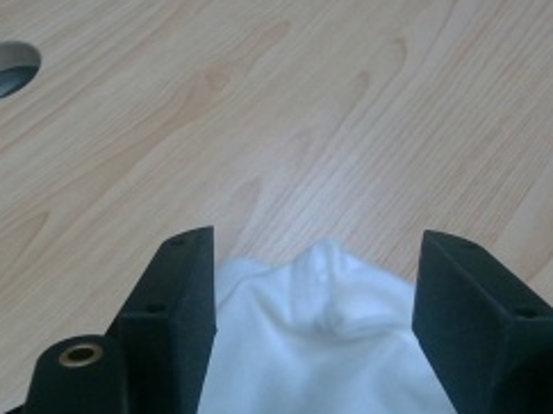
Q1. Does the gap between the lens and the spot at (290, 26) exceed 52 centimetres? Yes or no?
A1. no

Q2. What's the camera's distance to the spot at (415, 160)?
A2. 22 centimetres

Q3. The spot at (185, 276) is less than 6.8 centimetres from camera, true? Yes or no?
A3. no

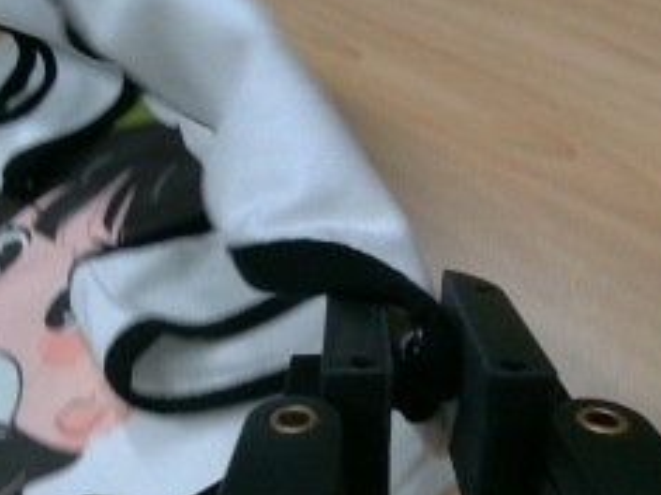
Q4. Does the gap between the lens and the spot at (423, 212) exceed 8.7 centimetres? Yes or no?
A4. yes

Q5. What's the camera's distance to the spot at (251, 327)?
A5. 17 centimetres

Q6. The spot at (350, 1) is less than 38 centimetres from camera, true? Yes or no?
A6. yes

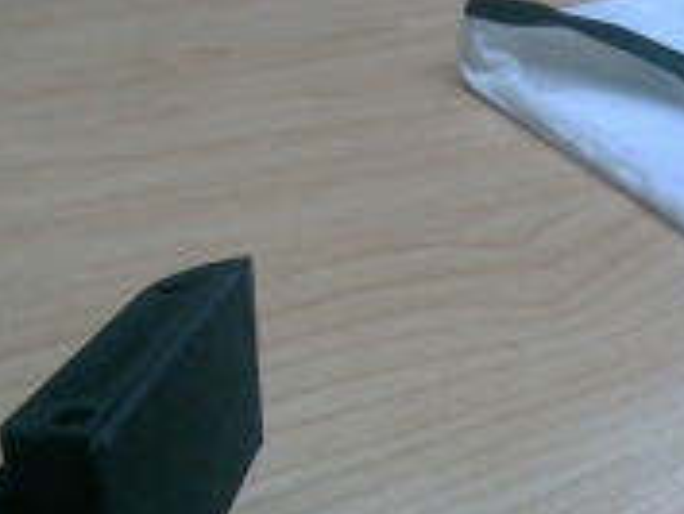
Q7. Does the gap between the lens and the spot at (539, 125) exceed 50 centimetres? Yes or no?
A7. no

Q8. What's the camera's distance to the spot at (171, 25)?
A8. 36 centimetres

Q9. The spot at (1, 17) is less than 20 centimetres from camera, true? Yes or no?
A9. no

